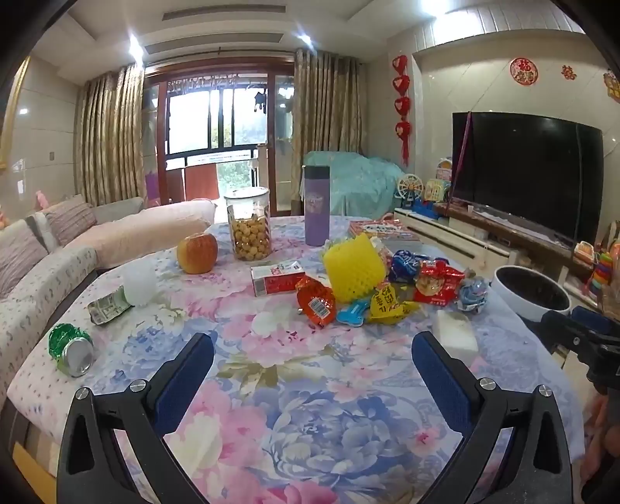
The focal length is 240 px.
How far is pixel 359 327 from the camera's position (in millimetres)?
300

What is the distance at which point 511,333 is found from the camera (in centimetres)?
25.0

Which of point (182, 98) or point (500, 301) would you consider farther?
point (182, 98)

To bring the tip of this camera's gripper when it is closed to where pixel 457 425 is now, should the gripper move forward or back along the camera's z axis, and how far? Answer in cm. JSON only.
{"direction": "back", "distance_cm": 7.3}

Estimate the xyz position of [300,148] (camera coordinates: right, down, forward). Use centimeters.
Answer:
(-14.4, -127.2, 236.3)

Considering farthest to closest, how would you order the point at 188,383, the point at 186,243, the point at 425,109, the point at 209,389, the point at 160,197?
the point at 160,197 → the point at 425,109 → the point at 186,243 → the point at 209,389 → the point at 188,383

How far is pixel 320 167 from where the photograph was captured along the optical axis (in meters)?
0.506

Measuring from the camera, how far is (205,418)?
0.172m

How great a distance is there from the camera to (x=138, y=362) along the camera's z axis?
0.709 feet

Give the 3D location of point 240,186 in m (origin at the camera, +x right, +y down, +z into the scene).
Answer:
(-1.159, -1.257, 3.507)

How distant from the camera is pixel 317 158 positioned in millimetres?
2290

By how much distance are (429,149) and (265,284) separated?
2097mm

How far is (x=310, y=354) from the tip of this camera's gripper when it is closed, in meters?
0.146

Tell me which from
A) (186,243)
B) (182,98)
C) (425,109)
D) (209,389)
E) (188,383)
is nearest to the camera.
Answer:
(188,383)

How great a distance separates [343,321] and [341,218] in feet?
1.827

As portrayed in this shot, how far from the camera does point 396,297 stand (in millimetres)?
282

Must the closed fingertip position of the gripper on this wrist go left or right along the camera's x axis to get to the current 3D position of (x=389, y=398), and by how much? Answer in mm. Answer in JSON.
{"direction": "right", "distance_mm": 74}

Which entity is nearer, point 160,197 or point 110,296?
point 110,296

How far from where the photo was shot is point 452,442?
14.1 cm

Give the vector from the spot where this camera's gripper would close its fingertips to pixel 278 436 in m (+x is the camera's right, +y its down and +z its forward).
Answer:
(-0.030, 0.110, 0.033)

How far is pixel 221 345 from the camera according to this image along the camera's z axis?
0.267 meters

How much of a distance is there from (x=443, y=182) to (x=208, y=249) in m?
1.799

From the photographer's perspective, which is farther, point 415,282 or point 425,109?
point 425,109

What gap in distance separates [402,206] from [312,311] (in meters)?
1.878

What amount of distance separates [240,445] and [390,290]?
23.9 cm

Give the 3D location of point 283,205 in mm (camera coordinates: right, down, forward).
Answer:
(-349, -710, 2711)

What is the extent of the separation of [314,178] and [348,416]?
0.470 metres
